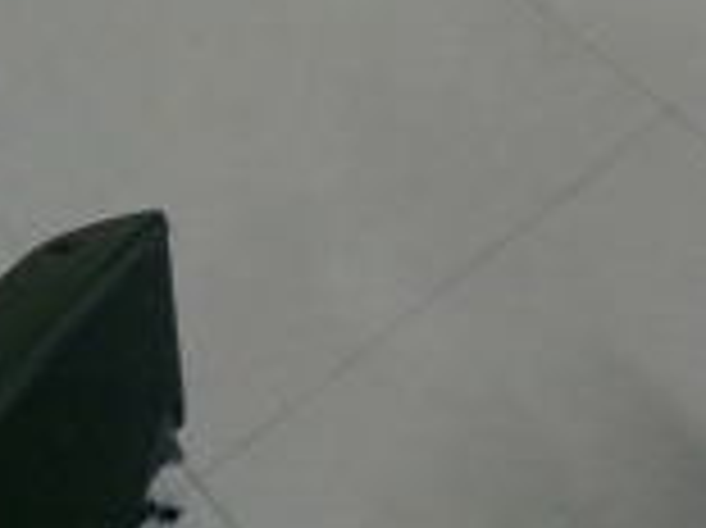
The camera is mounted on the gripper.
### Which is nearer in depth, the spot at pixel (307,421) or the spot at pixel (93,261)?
The spot at pixel (93,261)

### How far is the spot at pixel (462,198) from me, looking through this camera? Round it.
0.16 m

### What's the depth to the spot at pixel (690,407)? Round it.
0.14 m

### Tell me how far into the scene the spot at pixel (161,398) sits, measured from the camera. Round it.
0.10 m

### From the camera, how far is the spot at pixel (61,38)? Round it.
0.18 m

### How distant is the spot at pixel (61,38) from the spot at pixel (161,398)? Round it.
0.10 m

